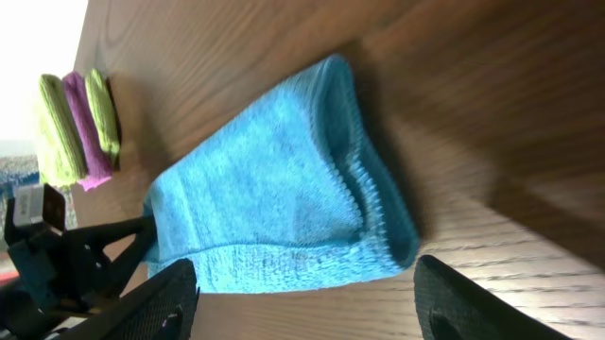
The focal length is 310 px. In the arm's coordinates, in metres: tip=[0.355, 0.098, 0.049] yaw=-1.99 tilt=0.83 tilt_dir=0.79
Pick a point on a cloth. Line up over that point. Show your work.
Cloth: at (276, 206)
Going straight down, the gripper lands at: (370, 244)
Error right in the picture ≈ -0.066 m
Error up in the picture ≈ 0.001 m
Picture right, in the arm's axes = (cos(yaw), sin(yaw)) = (cos(-1.99), sin(-1.99)) = (-0.407, -0.913)
Picture up, in the arm's axes = (-sin(yaw), cos(yaw)) = (0.913, -0.407)
Move = error right × picture right + error up × picture up = -0.066 × (-0.407, -0.913) + 0.001 × (0.913, -0.407) = (0.028, 0.060) m
Target = tip + move = (0.355, 0.098) + (0.028, 0.060) = (0.383, 0.158) m
Distance to move = √(0.028² + 0.060²) = 0.066 m
Lined up already (within 0.02 m)? 0.066 ≥ 0.02, so no
